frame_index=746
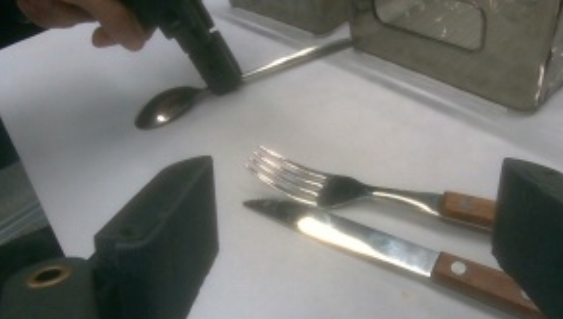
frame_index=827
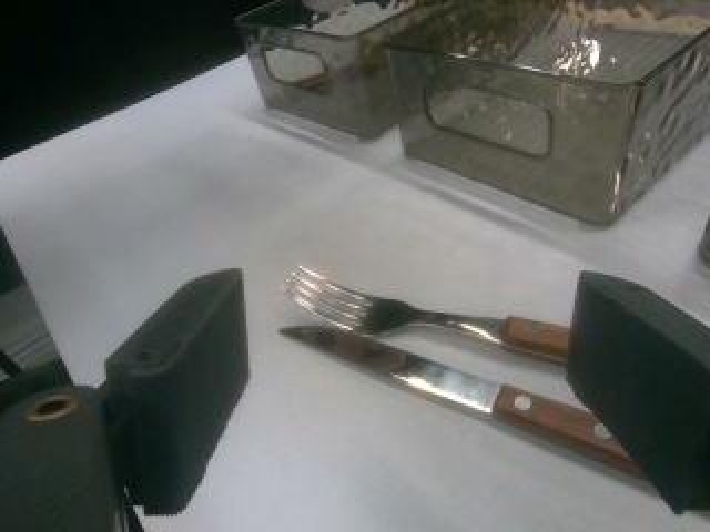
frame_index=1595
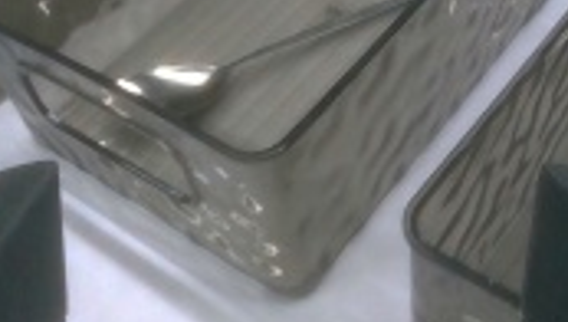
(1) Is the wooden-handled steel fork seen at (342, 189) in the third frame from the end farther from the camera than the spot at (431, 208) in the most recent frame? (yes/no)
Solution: Yes.
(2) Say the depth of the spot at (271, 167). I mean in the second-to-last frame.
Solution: About 36.1 centimetres.
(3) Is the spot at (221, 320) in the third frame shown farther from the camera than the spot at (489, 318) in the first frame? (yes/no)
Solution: Yes.
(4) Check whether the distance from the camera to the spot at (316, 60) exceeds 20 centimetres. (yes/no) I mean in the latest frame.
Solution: Yes.
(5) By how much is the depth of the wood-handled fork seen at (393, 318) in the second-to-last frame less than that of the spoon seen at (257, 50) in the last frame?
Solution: 9.2 centimetres.
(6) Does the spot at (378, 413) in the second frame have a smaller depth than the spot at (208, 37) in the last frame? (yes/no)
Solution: Yes.
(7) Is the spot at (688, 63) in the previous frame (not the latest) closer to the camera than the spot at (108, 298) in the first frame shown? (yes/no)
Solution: No.
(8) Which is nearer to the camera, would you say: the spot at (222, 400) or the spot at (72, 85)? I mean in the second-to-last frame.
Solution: The spot at (222, 400).
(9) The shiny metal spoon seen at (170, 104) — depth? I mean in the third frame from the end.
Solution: About 32.0 centimetres.
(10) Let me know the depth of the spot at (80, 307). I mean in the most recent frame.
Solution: About 25.0 centimetres.
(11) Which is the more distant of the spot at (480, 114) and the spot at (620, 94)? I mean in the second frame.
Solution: The spot at (480, 114).
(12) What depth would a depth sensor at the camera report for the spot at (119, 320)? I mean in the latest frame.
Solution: About 24.4 centimetres.
